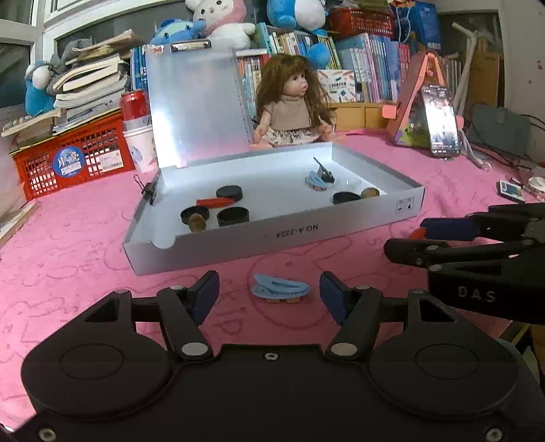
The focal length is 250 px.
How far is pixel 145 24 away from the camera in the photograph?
0.584 metres

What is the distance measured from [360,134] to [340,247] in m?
0.548

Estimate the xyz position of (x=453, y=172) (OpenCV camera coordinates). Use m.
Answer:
(0.336, -0.078, 0.376)

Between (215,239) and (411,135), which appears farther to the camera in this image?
(411,135)

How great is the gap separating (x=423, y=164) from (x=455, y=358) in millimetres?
464

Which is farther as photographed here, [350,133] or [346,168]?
[350,133]

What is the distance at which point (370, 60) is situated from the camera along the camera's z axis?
62.3cm

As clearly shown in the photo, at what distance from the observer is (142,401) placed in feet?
0.124

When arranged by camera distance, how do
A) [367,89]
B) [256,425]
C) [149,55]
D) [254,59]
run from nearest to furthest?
[256,425] < [149,55] < [254,59] < [367,89]

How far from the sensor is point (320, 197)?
309mm

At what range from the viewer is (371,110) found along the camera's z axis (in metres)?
0.661

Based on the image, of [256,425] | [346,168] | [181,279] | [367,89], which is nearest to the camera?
[256,425]

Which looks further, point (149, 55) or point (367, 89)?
point (367, 89)

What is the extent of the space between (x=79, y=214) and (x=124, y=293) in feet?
1.166

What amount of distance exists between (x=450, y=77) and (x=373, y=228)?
79.8 centimetres

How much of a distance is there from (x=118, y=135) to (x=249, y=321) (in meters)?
0.549

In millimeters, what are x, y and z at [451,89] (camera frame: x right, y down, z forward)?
(608, -422, 617)

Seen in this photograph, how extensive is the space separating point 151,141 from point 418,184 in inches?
19.72

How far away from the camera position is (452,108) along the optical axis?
42.6cm

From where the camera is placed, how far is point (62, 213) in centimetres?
34.5

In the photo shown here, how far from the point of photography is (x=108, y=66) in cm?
41.7

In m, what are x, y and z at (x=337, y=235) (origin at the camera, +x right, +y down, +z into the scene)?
(0.062, 0.019, 0.230)

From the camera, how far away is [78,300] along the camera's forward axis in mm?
167
